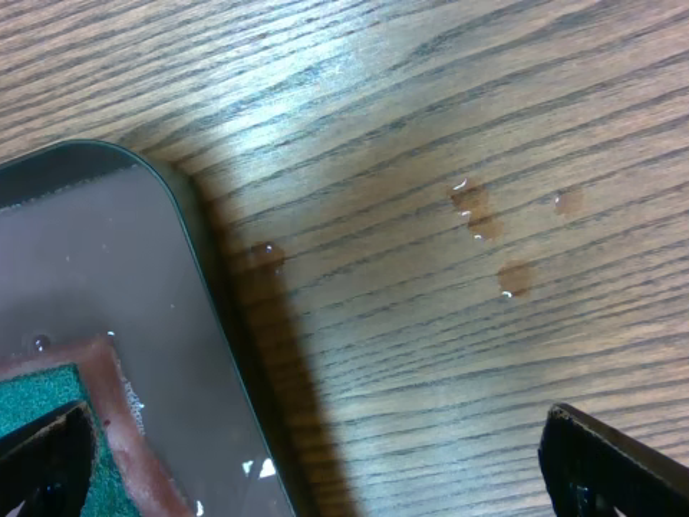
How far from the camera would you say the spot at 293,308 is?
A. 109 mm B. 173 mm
B.
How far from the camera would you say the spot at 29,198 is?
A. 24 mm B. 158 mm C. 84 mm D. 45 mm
B.
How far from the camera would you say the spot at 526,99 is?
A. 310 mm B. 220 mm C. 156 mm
C.
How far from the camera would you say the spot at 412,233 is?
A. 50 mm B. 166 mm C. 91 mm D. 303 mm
B.
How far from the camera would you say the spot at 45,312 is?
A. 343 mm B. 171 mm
B.
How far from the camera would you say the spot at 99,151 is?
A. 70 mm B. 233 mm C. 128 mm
C.
